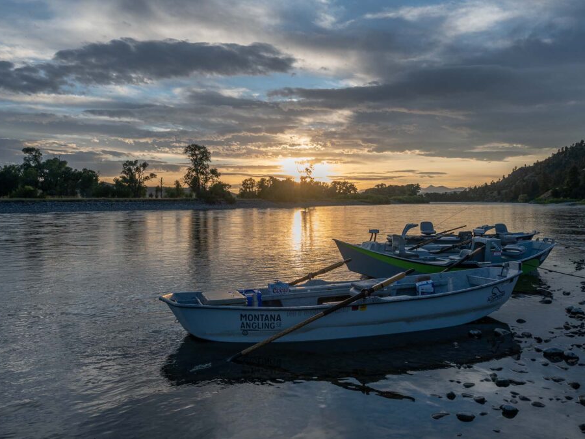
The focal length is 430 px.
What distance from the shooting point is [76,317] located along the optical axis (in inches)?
651

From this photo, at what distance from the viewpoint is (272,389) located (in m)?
10.6

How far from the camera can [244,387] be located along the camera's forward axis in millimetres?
10708

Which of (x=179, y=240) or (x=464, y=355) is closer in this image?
(x=464, y=355)

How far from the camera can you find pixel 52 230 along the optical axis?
54123 millimetres

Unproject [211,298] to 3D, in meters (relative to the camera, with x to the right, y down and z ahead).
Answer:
(-2.51, 2.45, 13.56)

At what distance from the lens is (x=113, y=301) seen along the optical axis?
19.0 m

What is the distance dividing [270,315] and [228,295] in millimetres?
1799

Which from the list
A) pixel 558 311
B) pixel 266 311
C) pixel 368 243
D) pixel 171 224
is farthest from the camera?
pixel 171 224

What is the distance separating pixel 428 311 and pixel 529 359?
3.20 m

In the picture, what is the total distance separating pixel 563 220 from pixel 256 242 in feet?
186

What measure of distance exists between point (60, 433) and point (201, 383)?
323 cm

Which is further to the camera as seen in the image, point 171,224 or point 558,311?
point 171,224

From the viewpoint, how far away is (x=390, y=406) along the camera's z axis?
9569mm

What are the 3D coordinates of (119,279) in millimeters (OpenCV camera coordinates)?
(-9393, 3256, 23828)

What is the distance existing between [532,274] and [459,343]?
545 inches

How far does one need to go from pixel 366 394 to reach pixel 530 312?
9869mm

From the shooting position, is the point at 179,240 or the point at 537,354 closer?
the point at 537,354

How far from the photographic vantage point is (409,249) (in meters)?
26.1

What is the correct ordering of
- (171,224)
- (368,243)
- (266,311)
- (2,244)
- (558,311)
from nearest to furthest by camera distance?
(266,311) → (558,311) → (368,243) → (2,244) → (171,224)

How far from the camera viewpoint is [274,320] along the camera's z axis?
42.1 ft

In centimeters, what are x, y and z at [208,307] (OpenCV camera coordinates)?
(-242, 255, 1257)

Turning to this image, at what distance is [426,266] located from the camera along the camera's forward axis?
68.3ft
